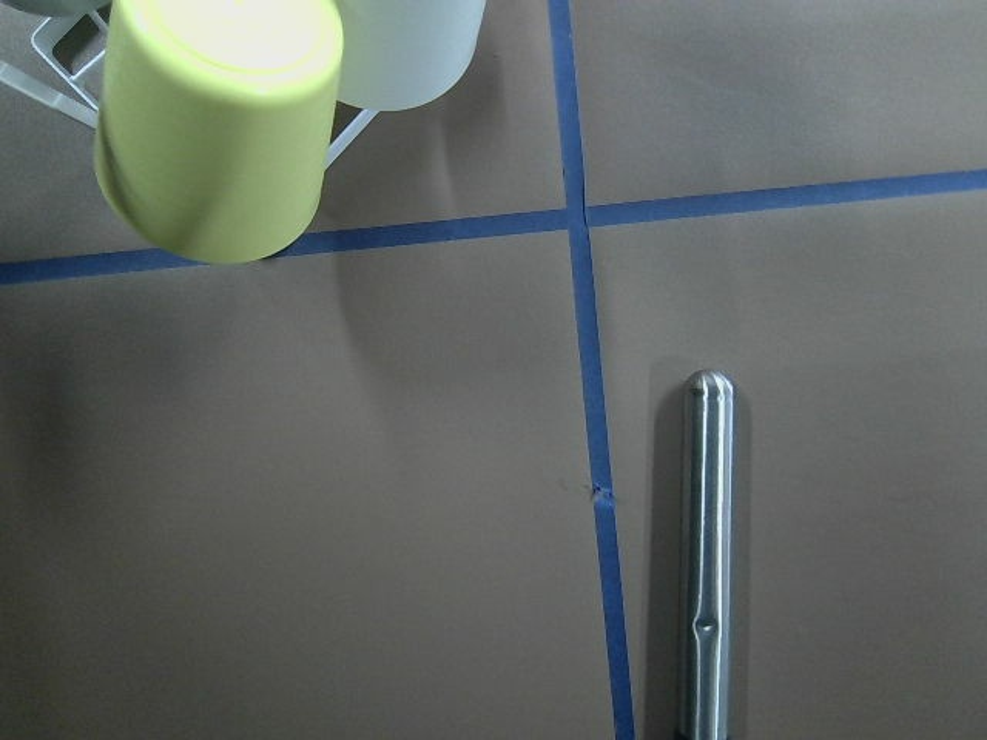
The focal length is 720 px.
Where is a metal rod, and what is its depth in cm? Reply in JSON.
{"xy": [707, 466], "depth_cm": 33.1}
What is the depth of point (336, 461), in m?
0.344
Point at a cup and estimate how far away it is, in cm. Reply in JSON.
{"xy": [218, 104], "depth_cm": 18.5}
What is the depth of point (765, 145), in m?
0.340
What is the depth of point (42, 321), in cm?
33.6
